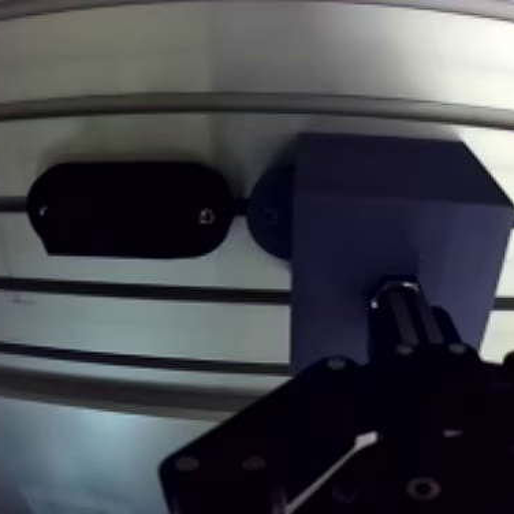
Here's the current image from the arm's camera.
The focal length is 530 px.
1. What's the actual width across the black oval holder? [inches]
1.8
